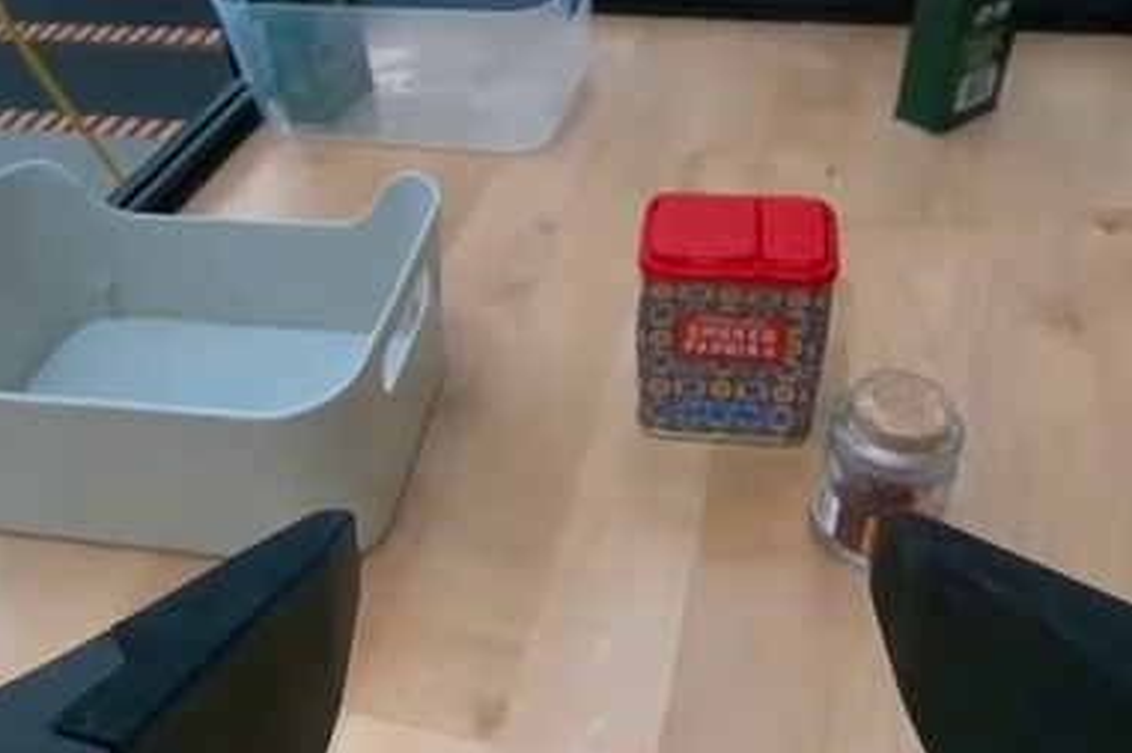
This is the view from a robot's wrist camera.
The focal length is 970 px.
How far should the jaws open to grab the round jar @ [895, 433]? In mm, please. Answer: about 38 millimetres
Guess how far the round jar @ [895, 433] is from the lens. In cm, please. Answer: about 28.4 centimetres
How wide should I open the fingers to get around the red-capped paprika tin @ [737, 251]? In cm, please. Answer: about 6.4 centimetres
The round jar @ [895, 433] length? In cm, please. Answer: about 6.5 centimetres
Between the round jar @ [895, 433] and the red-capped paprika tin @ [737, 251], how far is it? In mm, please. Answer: about 78 millimetres
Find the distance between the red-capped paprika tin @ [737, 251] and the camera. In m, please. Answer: about 0.317 metres
